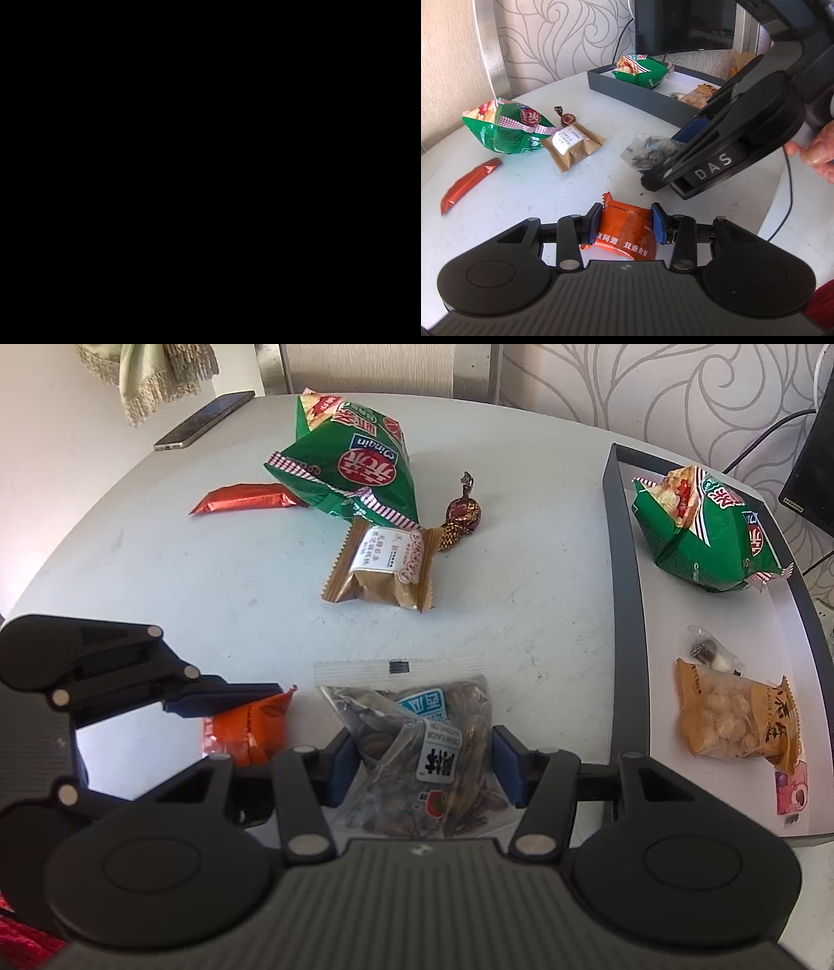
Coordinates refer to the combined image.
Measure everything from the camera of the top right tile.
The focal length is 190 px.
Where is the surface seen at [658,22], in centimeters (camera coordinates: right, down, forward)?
(12.1, -53.8, 59.0)

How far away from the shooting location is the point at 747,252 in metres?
0.06

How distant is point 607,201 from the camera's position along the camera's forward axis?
14.4 cm

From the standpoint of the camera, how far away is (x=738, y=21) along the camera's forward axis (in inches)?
42.34

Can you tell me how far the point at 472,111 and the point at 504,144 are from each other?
0.09 metres

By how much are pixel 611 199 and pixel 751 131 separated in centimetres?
10.8

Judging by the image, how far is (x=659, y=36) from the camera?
63.6 cm

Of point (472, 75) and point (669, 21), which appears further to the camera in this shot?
point (669, 21)

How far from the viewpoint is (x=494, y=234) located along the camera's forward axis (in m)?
0.15

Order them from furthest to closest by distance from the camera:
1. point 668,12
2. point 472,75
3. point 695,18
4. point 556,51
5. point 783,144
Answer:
point 695,18 > point 668,12 > point 556,51 > point 472,75 > point 783,144

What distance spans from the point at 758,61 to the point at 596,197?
7.65 inches

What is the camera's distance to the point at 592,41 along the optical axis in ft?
1.87

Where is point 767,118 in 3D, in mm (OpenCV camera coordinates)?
(57, -18, 62)

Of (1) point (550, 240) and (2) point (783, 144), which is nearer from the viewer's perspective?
(2) point (783, 144)

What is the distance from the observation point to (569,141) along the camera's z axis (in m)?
0.21

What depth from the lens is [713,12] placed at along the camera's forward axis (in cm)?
72.7

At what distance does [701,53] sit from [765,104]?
120.1 centimetres
